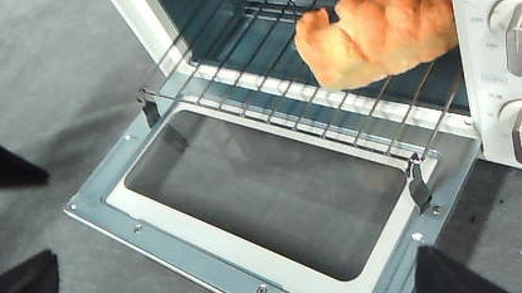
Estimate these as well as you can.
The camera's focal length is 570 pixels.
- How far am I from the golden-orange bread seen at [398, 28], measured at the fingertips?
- Around 9.7 in
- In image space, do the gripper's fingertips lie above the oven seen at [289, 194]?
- No
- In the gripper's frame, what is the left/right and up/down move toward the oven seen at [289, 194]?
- Right: 1.7 in / down: 5.4 in
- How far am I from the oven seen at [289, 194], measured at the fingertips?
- Around 12.9 in
